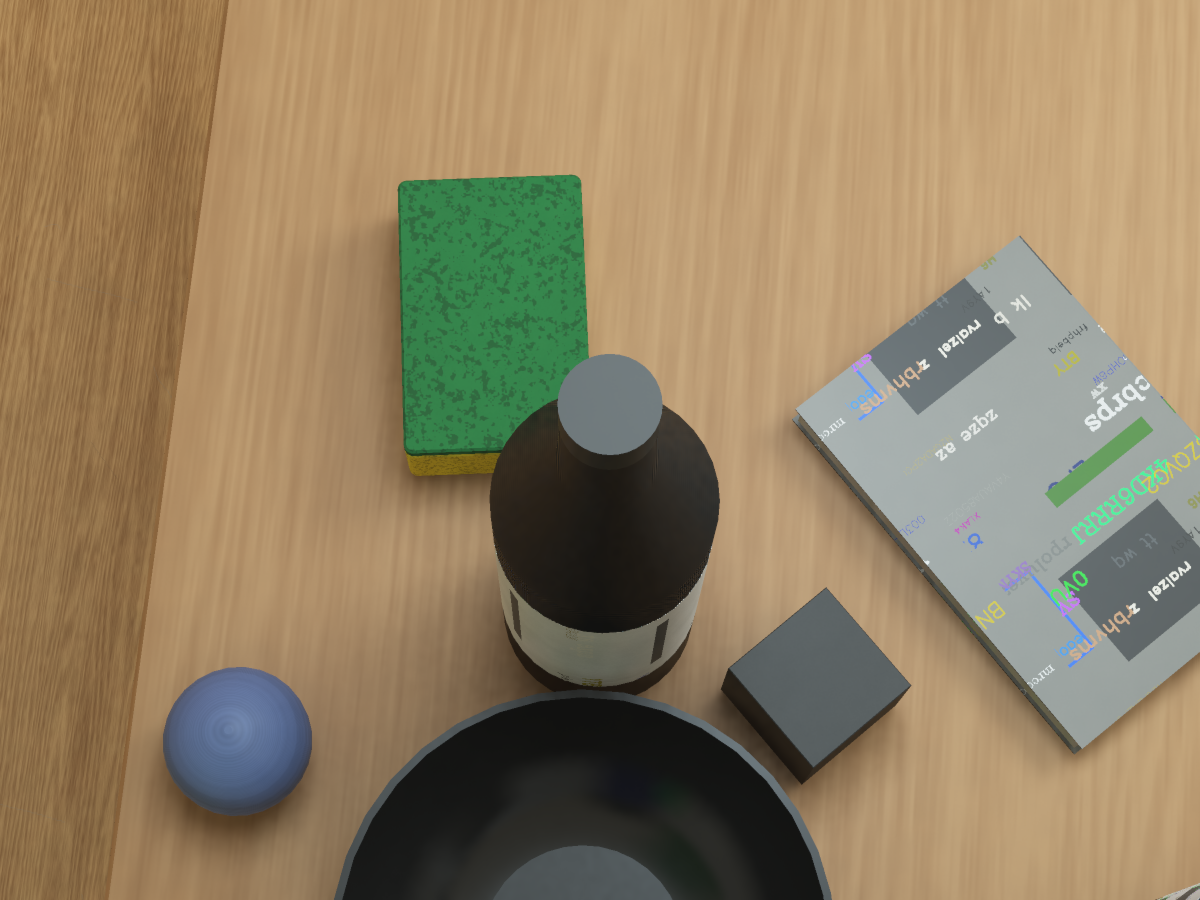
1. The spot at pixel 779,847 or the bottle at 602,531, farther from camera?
My answer is the spot at pixel 779,847.
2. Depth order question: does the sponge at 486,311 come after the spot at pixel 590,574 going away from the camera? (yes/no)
Yes
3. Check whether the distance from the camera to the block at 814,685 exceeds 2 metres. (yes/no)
No
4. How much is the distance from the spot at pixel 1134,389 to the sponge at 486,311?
My estimate is 0.264 metres.
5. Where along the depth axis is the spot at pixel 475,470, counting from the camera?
Somewhere near 1.014 metres.
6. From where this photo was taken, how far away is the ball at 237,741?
I'd estimate 0.935 metres.
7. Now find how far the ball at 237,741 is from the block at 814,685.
About 0.218 metres.
